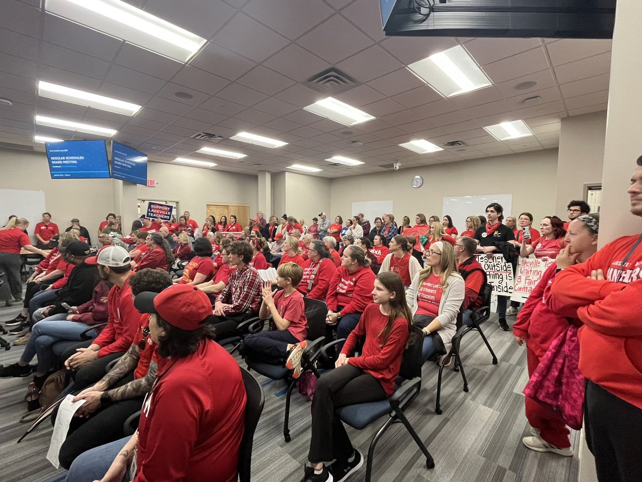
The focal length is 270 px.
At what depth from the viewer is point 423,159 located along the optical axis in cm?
905

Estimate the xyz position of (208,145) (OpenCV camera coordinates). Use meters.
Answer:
(-3.15, -2.67, 7.62)

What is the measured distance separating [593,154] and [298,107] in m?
5.52

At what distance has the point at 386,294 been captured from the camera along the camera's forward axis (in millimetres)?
1835

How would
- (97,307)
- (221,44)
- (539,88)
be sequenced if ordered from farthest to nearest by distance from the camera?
(539,88) > (221,44) > (97,307)

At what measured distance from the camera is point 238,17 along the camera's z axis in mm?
2791

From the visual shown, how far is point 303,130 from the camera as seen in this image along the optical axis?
6270 mm

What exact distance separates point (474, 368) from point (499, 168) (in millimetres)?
7934

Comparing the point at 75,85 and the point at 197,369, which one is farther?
the point at 75,85

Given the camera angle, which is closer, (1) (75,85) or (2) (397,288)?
(2) (397,288)

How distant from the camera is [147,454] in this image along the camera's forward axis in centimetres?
96

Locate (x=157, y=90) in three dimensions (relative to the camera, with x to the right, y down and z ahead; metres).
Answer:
(-2.62, -2.41, 4.36)

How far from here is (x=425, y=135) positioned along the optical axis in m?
6.48

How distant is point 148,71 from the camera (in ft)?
12.5

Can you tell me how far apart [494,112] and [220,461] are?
6.36m

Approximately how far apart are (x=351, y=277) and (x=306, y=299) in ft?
2.22

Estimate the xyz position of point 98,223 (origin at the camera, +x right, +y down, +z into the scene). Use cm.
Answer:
(-747, -60, 914)

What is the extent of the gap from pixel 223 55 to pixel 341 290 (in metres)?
3.26

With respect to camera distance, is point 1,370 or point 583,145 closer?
point 1,370

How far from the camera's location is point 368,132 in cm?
632

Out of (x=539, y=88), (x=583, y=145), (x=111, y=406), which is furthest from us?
(x=583, y=145)

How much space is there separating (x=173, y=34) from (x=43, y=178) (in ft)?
27.2

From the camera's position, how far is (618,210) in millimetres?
1256
